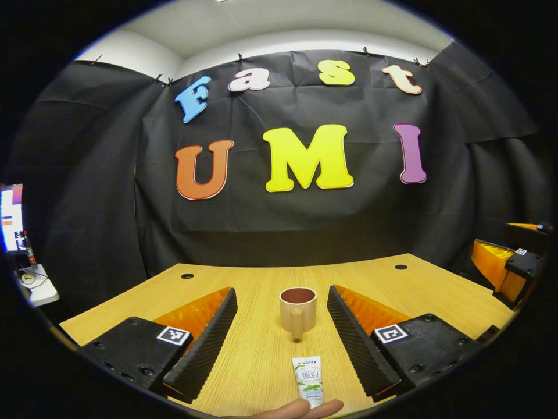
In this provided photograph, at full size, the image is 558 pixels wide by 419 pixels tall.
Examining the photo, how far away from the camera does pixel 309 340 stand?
0.271 meters

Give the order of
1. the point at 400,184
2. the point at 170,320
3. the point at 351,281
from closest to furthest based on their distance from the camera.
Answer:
the point at 170,320
the point at 351,281
the point at 400,184

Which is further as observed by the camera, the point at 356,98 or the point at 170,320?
the point at 356,98

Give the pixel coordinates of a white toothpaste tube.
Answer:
(308, 380)

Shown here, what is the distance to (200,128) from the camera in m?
0.724

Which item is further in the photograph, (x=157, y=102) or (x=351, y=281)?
(x=157, y=102)

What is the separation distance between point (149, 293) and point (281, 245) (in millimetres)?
532

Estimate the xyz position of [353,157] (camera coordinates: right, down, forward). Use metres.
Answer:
(0.295, -0.234, 0.671)

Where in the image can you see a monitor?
[11,216]

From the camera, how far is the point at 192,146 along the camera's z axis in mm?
727

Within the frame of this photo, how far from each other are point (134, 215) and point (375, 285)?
107.6 cm

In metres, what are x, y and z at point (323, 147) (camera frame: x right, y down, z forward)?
(0.173, -0.278, 0.681)

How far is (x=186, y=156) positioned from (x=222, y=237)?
0.440 meters

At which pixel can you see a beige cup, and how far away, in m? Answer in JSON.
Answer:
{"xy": [297, 312], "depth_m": 0.269}

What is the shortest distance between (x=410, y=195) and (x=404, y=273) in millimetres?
375

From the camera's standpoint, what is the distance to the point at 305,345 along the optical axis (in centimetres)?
25.5

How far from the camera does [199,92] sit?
0.701 m

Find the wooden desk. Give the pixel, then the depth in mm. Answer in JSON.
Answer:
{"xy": [426, 291], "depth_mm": 346}

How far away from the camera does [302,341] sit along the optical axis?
268mm

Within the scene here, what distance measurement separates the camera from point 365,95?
26.10 inches

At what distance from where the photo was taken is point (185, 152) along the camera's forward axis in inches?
28.67
